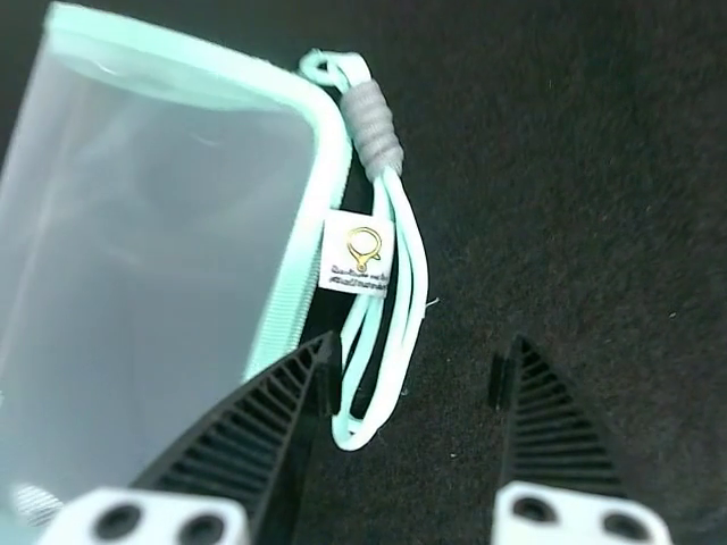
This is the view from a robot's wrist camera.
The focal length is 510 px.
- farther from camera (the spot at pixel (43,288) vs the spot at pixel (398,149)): The spot at pixel (43,288)
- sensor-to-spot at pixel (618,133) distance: 19.4 cm
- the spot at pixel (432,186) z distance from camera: 20.8 cm
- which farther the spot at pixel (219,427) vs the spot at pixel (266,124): The spot at pixel (266,124)
